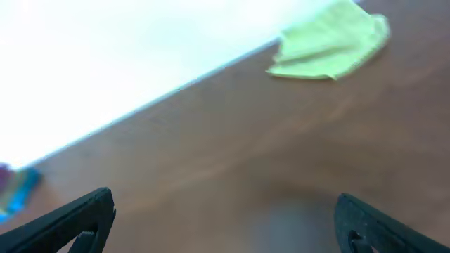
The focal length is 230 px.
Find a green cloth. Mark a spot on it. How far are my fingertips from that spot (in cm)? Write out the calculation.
Where the fingertips would meet: pixel (222, 209), depth ≈ 9.5 cm
Green cloth: pixel (328, 44), depth ≈ 45.8 cm
Forward = object depth - fingertip depth = 45.8 - 9.5 = 36.3 cm
Right of the fingertips ≈ 21.4 cm
Down from the fingertips ≈ -19.8 cm
Straight-line distance = √(forward² + right² + down²) = √(36.3² + 21.4² + (-19.8)²) = 46.6 cm
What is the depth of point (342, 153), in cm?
28.7
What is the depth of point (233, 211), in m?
0.291
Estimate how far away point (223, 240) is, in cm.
26.8
